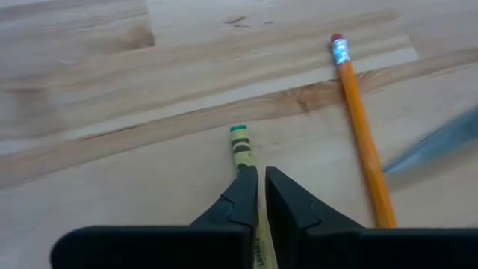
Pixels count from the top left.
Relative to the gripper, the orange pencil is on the right.
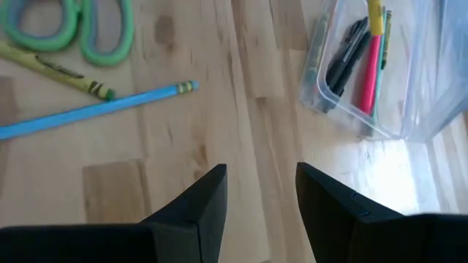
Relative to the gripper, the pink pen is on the right.
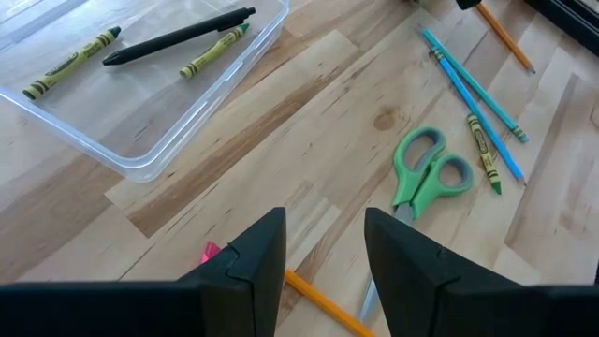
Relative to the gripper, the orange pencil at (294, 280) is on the left.
